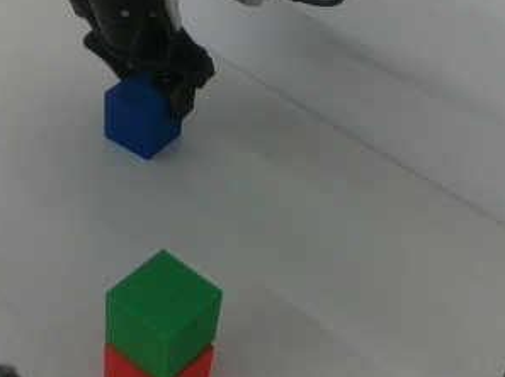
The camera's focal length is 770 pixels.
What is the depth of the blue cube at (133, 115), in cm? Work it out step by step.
Real size: about 7.1 cm
Endpoints: (115, 87), (157, 151)
Size in the image = sqrt((157 - 115)^2 + (151 - 87)^2) = 77 px
Distance = focal length * real size / size in the image = 770 * 7.1 / 77 = 71.0 cm
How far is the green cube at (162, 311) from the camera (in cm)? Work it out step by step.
Real size: about 6.9 cm
Endpoints: (126, 357), (194, 272)
Size in the image = sqrt((194 - 126)^2 + (357 - 272)^2) = 109 px
Distance = focal length * real size / size in the image = 770 * 6.9 / 109 = 48.7 cm
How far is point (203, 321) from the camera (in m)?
0.458
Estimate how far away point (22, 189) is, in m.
0.657
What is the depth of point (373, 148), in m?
0.762
